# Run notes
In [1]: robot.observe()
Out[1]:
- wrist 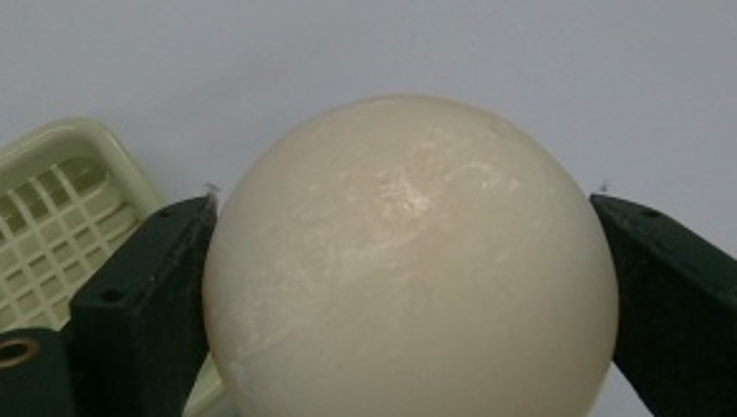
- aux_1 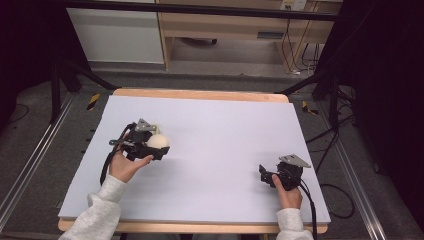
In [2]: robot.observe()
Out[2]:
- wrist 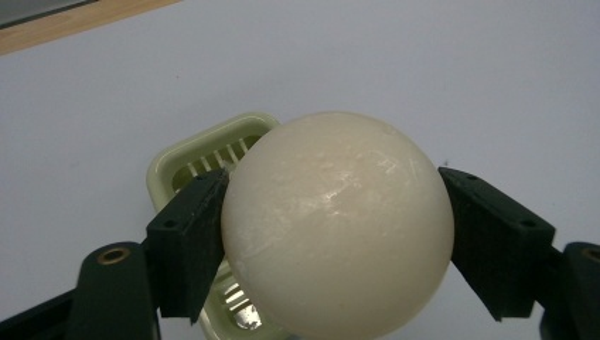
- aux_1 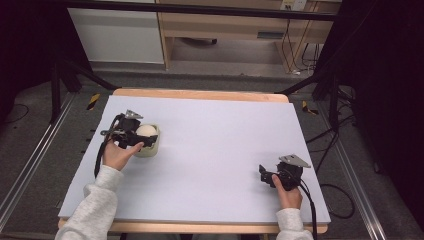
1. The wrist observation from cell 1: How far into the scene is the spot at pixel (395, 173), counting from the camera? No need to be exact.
Approximately 8 cm.
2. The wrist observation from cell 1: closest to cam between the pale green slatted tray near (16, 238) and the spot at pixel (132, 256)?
Closer: the spot at pixel (132, 256)
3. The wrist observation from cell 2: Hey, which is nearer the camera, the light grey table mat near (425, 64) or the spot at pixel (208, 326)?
It looks like the spot at pixel (208, 326) is nearer.
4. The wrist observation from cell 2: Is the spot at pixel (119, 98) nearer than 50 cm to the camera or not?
Yes
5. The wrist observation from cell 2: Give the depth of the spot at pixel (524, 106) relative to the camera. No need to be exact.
I'd estimate 23 cm.
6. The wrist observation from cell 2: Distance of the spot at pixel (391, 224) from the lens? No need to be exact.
7 cm, roughly.
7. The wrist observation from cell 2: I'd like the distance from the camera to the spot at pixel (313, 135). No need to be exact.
8 cm, roughly.
